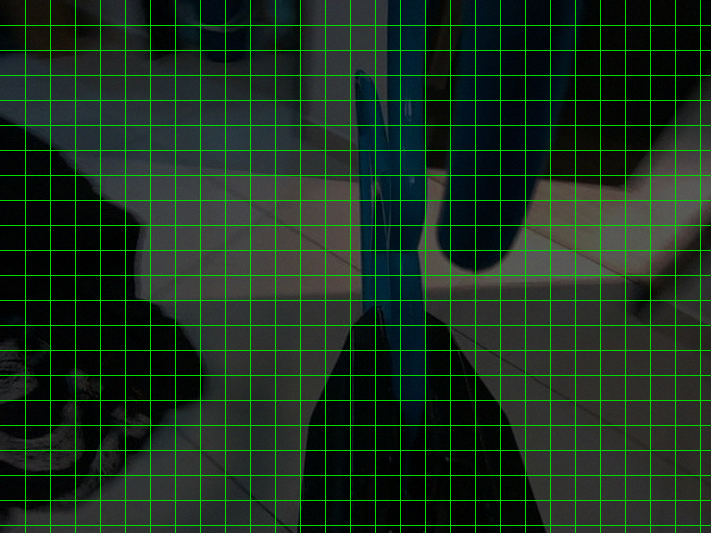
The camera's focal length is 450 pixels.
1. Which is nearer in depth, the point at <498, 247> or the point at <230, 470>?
The point at <498, 247>.
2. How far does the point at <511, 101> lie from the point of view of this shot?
2.4in.
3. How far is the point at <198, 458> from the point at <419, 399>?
33.1in.
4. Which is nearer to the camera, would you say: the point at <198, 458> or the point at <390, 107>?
The point at <390, 107>.
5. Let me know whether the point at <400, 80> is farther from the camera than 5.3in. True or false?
False.
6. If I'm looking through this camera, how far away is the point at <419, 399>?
2.7in.
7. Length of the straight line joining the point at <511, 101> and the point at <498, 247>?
0.9in.
